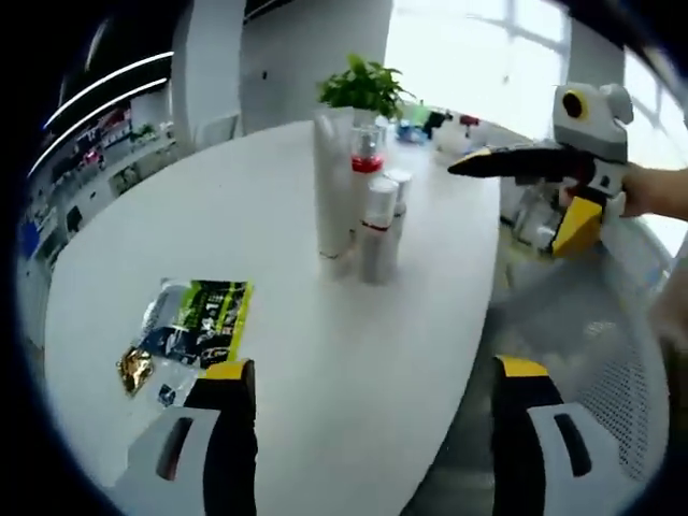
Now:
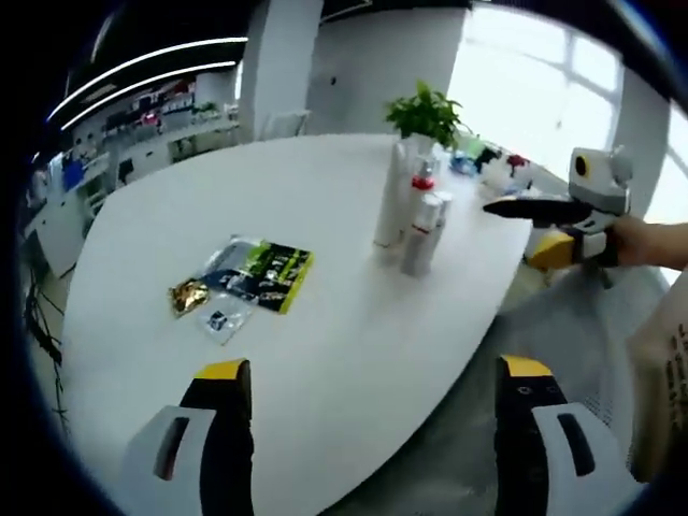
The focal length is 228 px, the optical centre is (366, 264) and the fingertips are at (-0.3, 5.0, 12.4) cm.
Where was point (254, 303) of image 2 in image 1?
[197, 366]
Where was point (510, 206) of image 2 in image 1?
[482, 163]
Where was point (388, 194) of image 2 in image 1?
[320, 184]
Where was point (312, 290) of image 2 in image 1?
[255, 331]
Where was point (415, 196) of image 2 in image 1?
[360, 183]
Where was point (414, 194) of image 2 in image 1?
[357, 180]
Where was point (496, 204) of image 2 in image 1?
[464, 163]
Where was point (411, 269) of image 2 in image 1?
[372, 275]
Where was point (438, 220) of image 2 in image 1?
[396, 209]
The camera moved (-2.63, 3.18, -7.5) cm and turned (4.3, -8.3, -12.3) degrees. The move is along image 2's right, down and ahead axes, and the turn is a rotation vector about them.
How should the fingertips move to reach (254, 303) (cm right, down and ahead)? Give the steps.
Match in image 1: (197, 366)
Lens distortion: too large to triangulate
Estimated depth ≈ 26.0 cm
Right of the camera ≈ -14.2 cm
Down from the camera ≈ 4.9 cm
Offset = (right, down, depth) - fingertips = (-14.2, 4.9, 26.0) - (-0.3, 5.0, 12.4) = (-13.9, -0.1, 13.6) cm
If I closed now, would that point be between the fingertips? no
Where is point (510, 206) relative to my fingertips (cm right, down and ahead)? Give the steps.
Match in image 1: (482, 163)
Lens distortion: too large to triangulate
Estimated depth ≈ 24.2 cm
Right of the camera ≈ 18.3 cm
Down from the camera ≈ -7.3 cm
Offset = (right, down, depth) - fingertips = (18.3, -7.3, 24.2) - (-0.3, 5.0, 12.4) = (18.6, -12.3, 11.8) cm
If I closed now, would that point be between the fingertips? no
